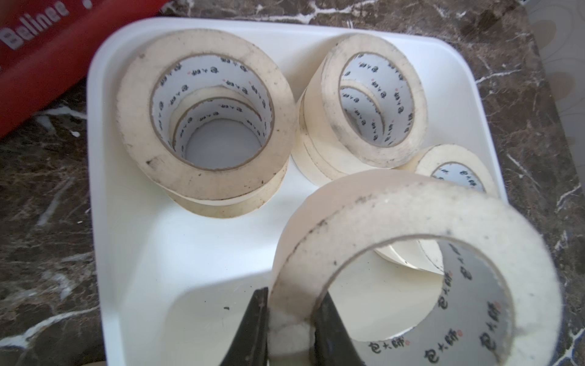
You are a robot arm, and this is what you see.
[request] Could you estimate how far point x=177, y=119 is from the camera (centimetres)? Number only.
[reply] 16.6
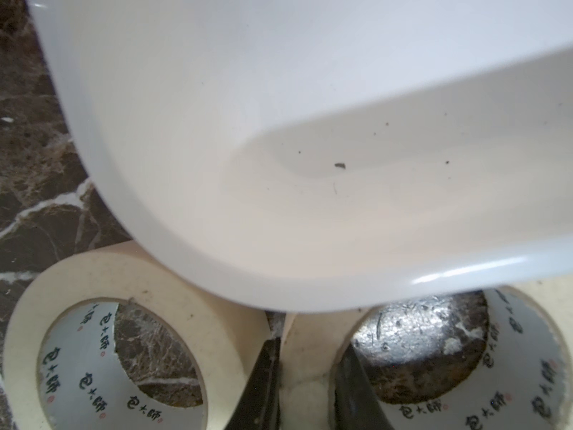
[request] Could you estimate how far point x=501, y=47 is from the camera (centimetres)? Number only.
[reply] 9.4
